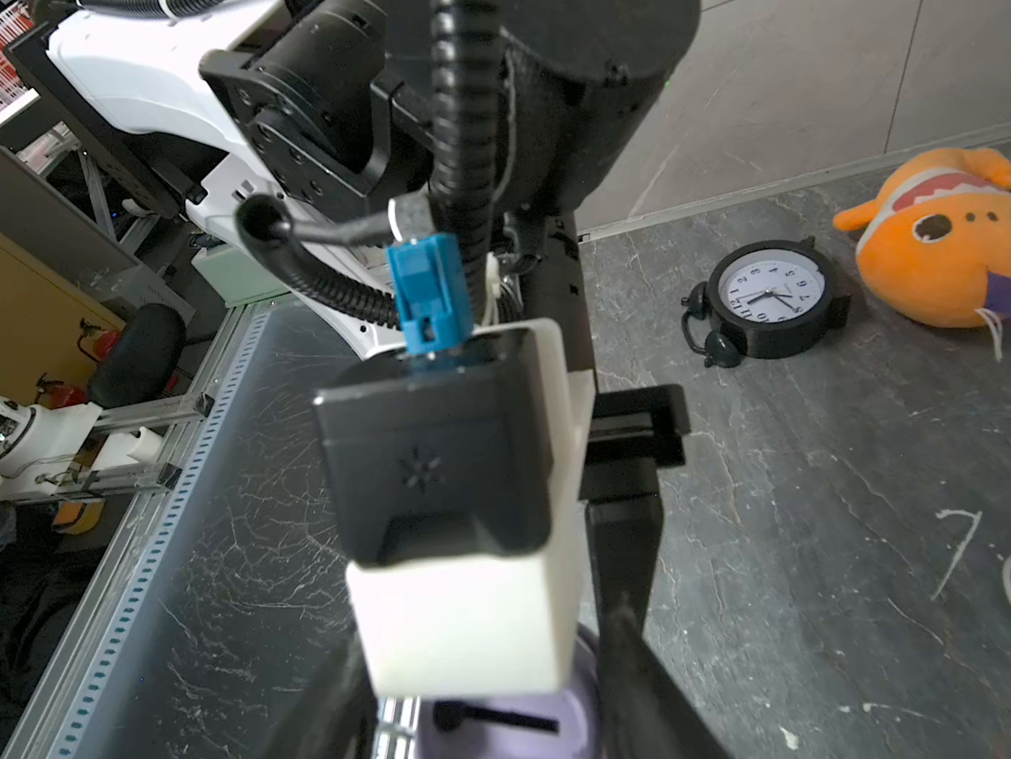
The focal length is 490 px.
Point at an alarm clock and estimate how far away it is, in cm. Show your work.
Position in the image: (772, 302)
Edges: (732, 252), (787, 356)
Size in pixels = sqrt((787 - 732)**2 + (356 - 252)**2) = 118 px
True size ~ 10.8 cm
Distance from the camera = focal length * true size / size in pixels = 490 * 10.8 / 118 = 44.8 cm
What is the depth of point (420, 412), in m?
0.06
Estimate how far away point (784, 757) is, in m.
0.31
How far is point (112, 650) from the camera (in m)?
0.56
